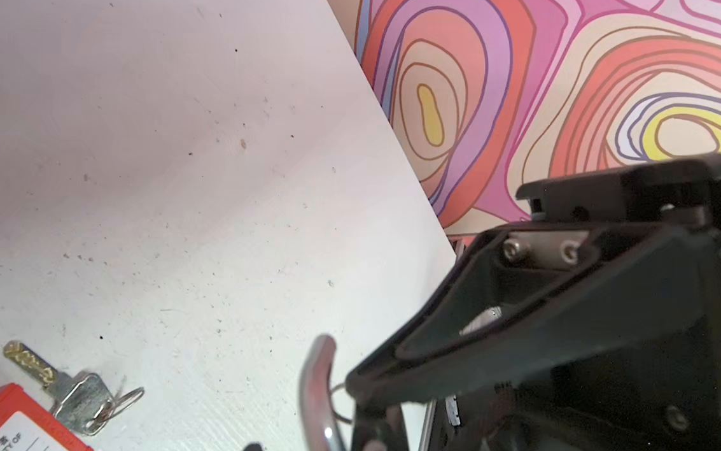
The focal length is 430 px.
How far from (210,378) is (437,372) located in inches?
8.31

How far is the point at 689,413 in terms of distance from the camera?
104 mm

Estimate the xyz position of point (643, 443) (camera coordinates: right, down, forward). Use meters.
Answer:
(0.076, 0.055, 0.113)

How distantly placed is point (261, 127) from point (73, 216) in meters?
0.182

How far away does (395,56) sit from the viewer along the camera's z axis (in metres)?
0.652

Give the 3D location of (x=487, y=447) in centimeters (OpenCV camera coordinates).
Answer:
(2.9, 4.7, 9.7)

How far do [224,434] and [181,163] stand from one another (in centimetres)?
16.5

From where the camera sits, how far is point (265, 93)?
15.62 inches

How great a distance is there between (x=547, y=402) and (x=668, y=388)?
0.039m

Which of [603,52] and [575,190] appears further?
[603,52]

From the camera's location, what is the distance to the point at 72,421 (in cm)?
19.5

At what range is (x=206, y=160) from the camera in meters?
0.311

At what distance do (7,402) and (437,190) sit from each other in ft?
2.087

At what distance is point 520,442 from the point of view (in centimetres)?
13.6

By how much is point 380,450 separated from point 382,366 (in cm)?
1.7

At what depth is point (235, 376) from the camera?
0.275 meters

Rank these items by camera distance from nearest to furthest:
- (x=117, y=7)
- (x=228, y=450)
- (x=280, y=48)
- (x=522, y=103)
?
(x=228, y=450) → (x=117, y=7) → (x=280, y=48) → (x=522, y=103)

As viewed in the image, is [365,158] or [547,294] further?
[365,158]

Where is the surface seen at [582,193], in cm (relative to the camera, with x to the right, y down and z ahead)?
(7.0, -0.9, 13.3)

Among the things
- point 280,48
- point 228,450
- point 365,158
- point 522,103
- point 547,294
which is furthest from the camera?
point 522,103

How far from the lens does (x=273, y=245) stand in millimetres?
343

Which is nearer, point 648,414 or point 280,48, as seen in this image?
point 648,414

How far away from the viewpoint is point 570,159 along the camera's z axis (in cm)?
63.8
